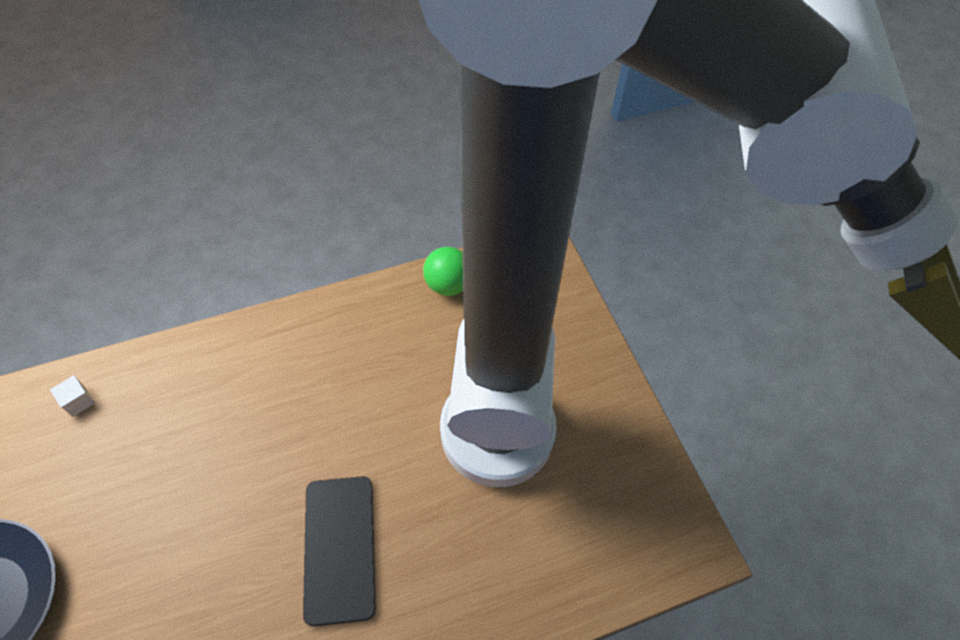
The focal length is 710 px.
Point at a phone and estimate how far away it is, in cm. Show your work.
Pixel: (339, 552)
Edge pixels: (339, 478), (339, 623)
Size in the image = 623 − 478 = 145 px
True size ≈ 15.9 cm
Distance = focal length × true size / size in the image = 710 × 15.9 / 145 = 77.9 cm
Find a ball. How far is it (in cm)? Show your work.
Pixel: (444, 271)
Edge pixels: (443, 247), (443, 294)
Size in the image = 294 − 247 = 47 px
True size ≈ 6.3 cm
Distance = focal length × true size / size in the image = 710 × 6.3 / 47 = 95.2 cm
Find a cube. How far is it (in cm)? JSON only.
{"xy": [72, 396], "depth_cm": 86.4}
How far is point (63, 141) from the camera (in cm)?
223.0
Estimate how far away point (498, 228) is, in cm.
48.0
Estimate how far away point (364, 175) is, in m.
2.181
